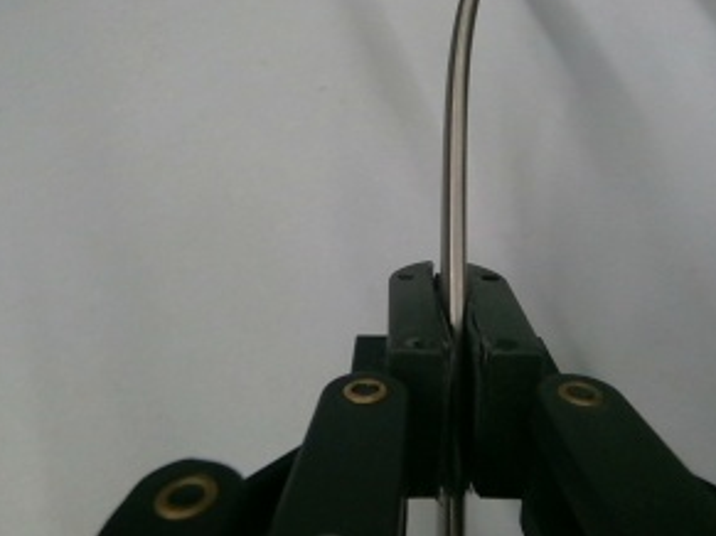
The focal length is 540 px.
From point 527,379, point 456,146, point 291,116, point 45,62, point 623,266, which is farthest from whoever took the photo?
point 45,62

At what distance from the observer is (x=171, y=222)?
15.1cm

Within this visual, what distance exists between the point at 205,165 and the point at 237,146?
0.035 ft

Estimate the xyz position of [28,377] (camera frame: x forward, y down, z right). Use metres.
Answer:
(0.145, 0.029, -0.086)

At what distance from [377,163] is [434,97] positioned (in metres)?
0.025

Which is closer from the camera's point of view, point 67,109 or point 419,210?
point 419,210

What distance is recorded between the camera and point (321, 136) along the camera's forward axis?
0.151 metres

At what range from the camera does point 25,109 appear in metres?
0.172

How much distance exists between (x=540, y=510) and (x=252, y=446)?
7.9 centimetres

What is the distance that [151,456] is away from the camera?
5.22 inches

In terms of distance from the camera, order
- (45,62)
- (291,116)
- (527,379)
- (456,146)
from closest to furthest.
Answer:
(527,379) < (456,146) < (291,116) < (45,62)

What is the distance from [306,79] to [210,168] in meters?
0.038

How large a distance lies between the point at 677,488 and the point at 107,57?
18.7cm

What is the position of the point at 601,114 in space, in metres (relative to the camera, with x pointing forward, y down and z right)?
(0.139, -0.041, 0.065)

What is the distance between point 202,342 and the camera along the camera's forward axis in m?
0.139

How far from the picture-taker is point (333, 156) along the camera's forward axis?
14.9cm

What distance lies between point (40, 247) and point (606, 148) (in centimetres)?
15.8

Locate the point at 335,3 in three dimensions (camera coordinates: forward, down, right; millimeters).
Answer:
(165, -82, -7)

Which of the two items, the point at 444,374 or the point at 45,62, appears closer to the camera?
the point at 444,374

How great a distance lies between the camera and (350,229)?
0.464 ft

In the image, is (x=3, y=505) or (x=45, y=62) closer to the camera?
(x=3, y=505)

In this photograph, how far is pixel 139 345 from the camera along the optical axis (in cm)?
14.2

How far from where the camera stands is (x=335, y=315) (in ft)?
0.443
